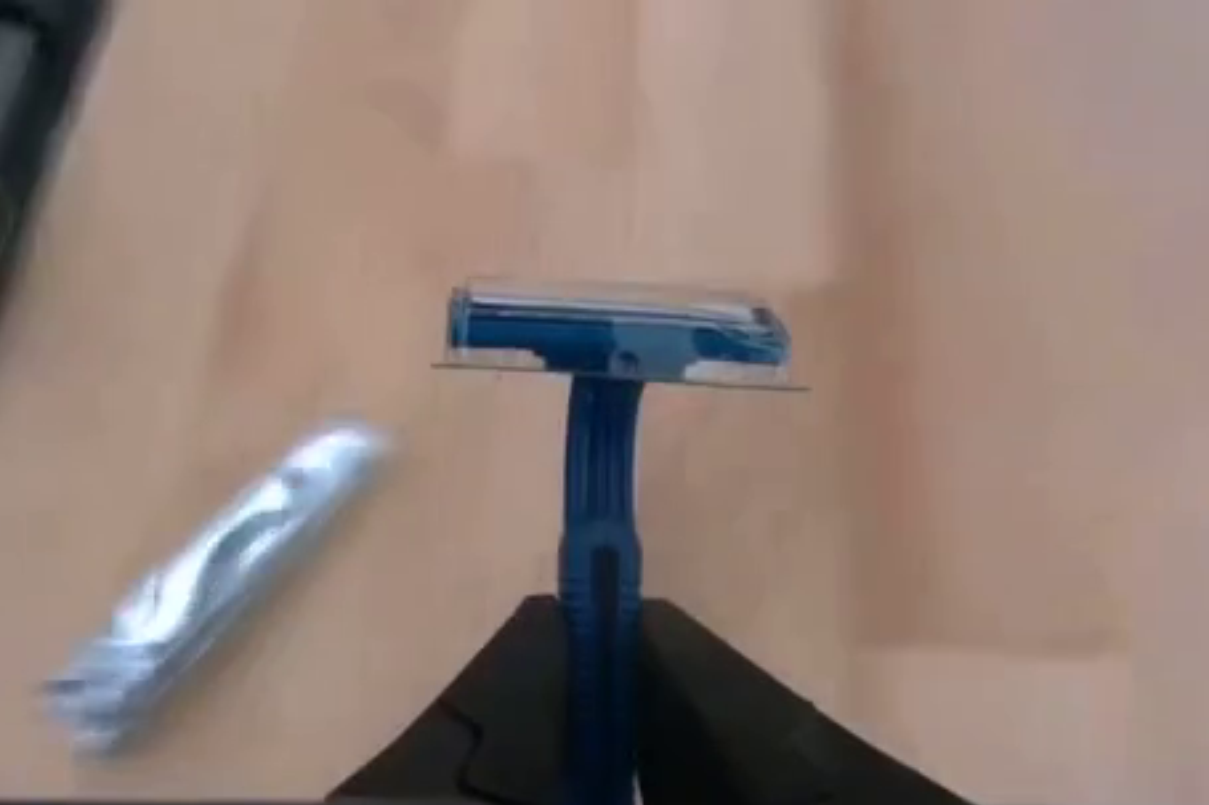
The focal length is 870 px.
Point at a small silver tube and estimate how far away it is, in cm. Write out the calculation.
Pixel: (219, 585)
Endpoints: (72, 729), (356, 423)
Apparent size = √((356 - 72)² + (729 - 423)²) = 417 px
True size ≈ 7.8 cm
Distance from the camera = focal length × true size / apparent size = 870 × 7.8 / 417 = 16.3 cm
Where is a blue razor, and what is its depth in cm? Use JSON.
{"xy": [601, 439], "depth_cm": 10.1}
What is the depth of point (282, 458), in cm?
18.0
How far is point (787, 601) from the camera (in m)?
0.161
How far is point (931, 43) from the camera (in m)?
0.208
